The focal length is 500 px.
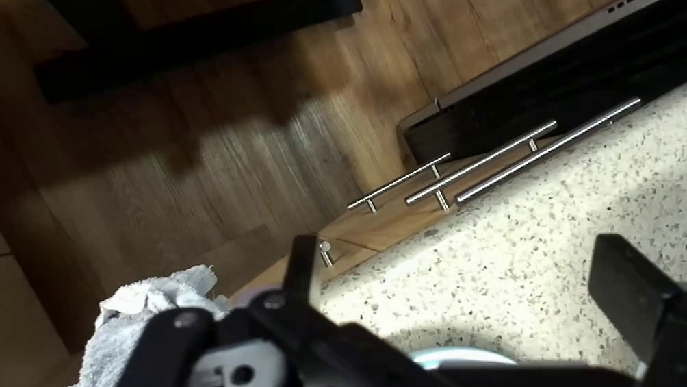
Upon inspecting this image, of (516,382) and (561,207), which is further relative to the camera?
(561,207)

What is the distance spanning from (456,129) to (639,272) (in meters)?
0.826

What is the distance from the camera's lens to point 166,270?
110.7cm

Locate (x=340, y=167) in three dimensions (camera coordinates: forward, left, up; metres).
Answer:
(1.190, 0.006, 0.061)

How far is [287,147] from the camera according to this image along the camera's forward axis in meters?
1.163

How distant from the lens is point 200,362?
98 mm

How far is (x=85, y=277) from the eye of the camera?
3.510 ft

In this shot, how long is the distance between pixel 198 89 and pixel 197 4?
182 millimetres

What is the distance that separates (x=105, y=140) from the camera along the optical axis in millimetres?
1077

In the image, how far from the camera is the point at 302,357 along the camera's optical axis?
0.094 metres

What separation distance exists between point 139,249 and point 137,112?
0.292 metres

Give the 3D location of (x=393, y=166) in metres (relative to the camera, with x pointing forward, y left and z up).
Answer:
(1.218, -0.121, 0.067)

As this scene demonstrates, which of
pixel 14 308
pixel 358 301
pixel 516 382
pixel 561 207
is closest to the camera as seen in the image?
pixel 516 382

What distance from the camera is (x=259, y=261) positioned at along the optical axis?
114.6cm

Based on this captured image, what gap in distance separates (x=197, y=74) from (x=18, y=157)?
39.0cm

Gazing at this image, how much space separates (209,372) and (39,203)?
1.111m

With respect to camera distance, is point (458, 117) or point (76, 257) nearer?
point (458, 117)

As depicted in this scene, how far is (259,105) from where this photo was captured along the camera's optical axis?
3.765 ft

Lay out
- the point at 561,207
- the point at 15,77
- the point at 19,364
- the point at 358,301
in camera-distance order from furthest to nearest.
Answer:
1. the point at 15,77
2. the point at 19,364
3. the point at 561,207
4. the point at 358,301

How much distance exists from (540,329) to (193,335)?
285mm

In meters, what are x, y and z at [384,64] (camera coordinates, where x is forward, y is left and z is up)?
(1.211, -0.100, 0.311)

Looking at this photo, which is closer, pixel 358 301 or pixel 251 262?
pixel 358 301

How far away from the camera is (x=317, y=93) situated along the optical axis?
1175mm
